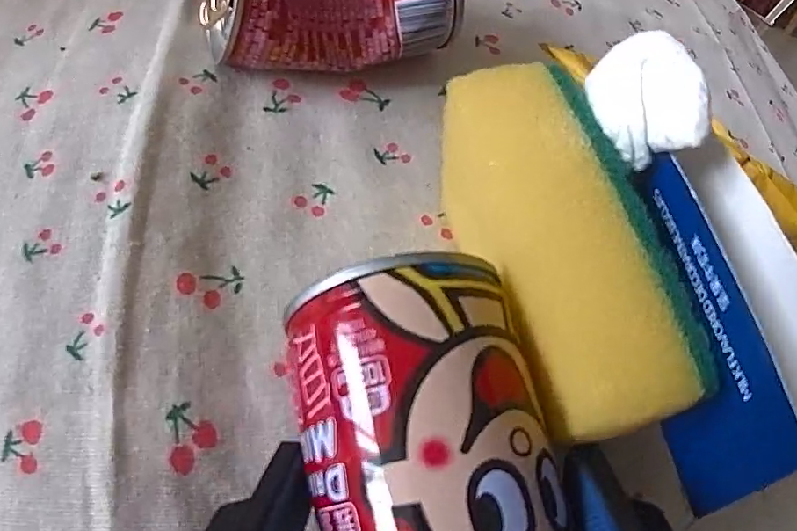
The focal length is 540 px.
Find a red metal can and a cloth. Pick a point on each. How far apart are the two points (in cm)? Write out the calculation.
Red metal can: at (441, 511), depth ≈ 8.7 cm
Cloth: at (41, 233), depth ≈ 12.1 cm
Gap across the image ≈ 12.5 cm
Depth gap = 12.1 - 8.7 = 3.4 cm
Total distance = sqrt(gap across the image^2 + depth gap^2) = sqrt(12.5^2 + 3.4^2) = 13.0 cm
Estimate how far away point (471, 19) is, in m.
0.210
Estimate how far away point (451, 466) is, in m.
0.089
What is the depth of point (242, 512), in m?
0.090
